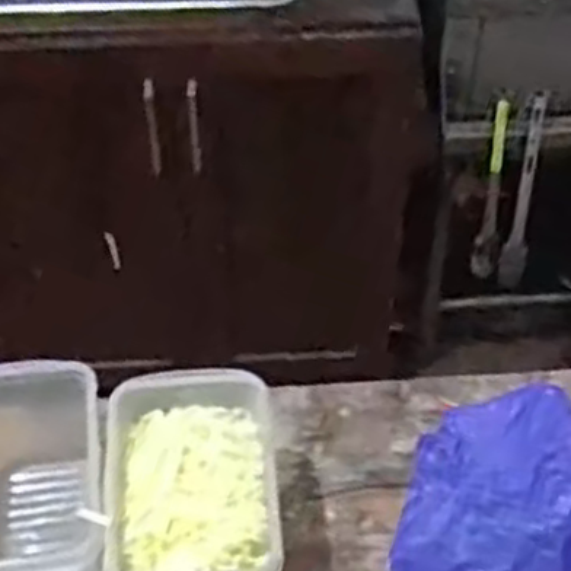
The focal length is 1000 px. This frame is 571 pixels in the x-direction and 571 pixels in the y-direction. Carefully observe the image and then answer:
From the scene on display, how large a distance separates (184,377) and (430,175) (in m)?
0.972

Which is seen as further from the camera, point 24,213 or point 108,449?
point 24,213

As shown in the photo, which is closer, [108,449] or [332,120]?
[108,449]

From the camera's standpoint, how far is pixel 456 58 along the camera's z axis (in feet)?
4.420

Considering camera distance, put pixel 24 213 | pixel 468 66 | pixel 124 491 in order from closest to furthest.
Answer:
pixel 124 491, pixel 468 66, pixel 24 213

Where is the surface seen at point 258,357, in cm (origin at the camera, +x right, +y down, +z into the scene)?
(-4.6, 12.3, 169.2)

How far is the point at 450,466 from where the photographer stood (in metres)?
0.616

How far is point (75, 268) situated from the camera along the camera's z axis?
5.036 ft

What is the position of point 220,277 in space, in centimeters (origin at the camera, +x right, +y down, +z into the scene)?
(-10.1, -1.2, 155.4)

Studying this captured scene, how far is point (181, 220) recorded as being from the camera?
1.502m

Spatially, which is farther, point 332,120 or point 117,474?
point 332,120

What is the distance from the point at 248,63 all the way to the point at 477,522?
930 mm

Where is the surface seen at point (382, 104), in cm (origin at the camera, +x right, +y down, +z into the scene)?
(13.8, -25.8, 144.3)

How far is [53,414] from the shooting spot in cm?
75.8

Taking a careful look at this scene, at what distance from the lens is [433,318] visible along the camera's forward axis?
1807 mm

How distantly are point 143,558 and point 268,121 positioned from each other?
92.7cm

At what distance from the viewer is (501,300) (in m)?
1.804

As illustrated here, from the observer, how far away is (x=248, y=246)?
60.65 inches

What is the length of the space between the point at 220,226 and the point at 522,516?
100.2 cm

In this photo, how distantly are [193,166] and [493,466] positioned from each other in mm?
949

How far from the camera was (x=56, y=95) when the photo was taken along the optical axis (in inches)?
55.81

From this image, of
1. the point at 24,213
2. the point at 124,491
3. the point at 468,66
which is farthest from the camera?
the point at 24,213

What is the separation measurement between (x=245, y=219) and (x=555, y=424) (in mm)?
972
